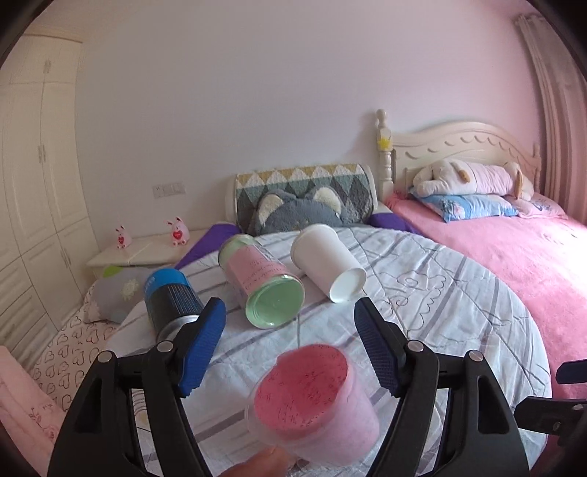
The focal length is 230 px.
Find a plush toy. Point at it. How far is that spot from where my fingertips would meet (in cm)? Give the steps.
Where the fingertips would meet: at (288, 300), depth ≈ 13.1 cm
Plush toy: at (280, 211), depth ≈ 94.5 cm
Ahead = object depth − fingertip depth = 94.5 − 13.1 = 81.4 cm
Right of the fingertips ≈ -3.6 cm
Down from the fingertips ≈ -16.2 cm
Distance = √(ahead² + right² + down²) = √(81.4² + (-3.6)² + (-16.2)²) = 83.1 cm
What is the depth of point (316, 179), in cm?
104.6
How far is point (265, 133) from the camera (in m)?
1.122
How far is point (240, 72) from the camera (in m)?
0.981
